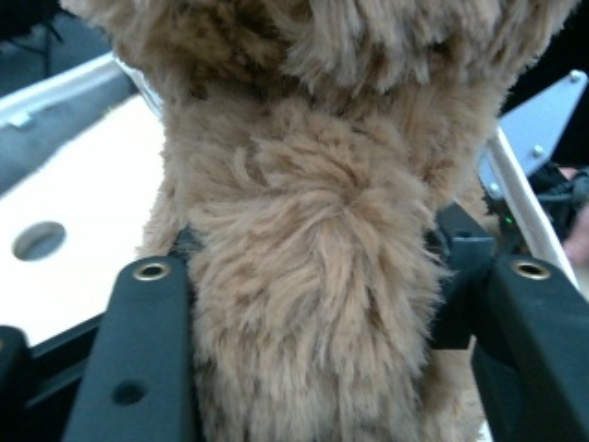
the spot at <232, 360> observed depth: 0.07 m.
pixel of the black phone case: Not in frame.
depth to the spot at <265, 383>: 0.07 m.
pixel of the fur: <311, 277>
